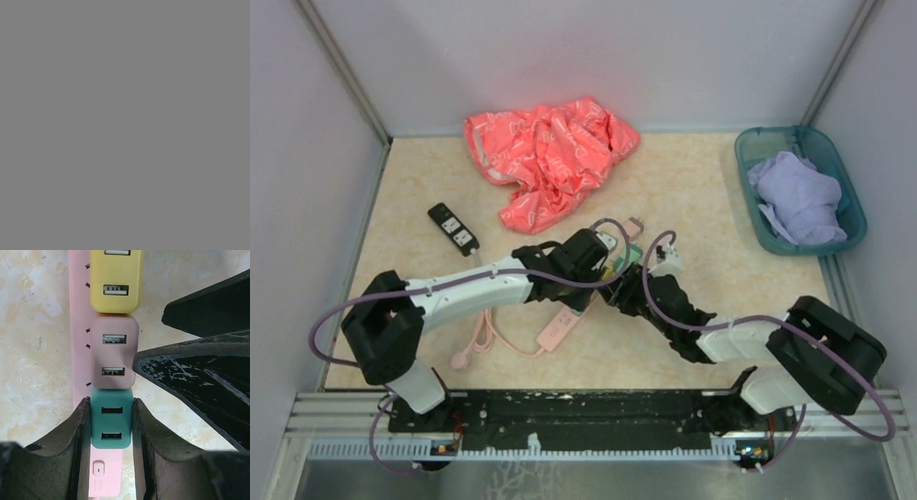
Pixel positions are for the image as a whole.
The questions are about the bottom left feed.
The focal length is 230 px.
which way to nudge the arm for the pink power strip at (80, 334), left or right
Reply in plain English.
To bring the tool in line with the pink power strip at (80, 334), nudge it left.

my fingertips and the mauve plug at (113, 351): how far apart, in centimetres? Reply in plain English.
The mauve plug at (113, 351) is located 4.3 centimetres from the end effector's fingertips.

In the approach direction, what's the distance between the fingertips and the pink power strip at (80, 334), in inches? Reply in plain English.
Ignoring sideways offset, the pink power strip at (80, 334) is ahead of the fingertips along the approach axis by 1.8 inches.

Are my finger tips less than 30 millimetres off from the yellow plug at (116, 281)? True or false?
false

